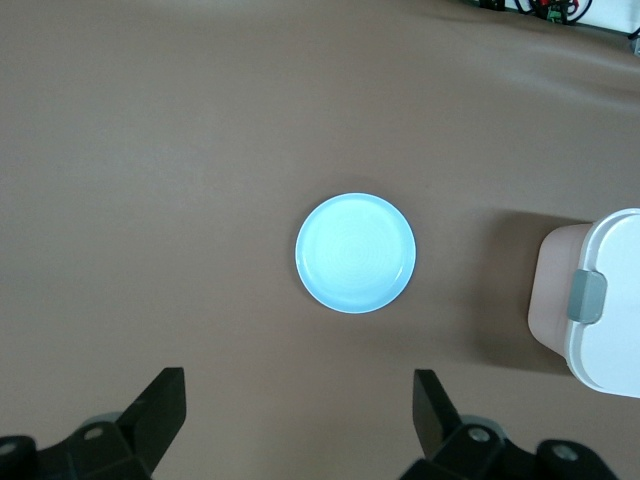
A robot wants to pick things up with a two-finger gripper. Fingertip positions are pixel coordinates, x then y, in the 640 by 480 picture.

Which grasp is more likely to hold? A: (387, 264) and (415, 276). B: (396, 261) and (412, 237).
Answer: A

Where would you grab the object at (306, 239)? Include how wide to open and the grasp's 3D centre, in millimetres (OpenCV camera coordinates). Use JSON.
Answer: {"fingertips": [[389, 248], [418, 249]], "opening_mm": 46, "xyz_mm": [128, 8, 612]}

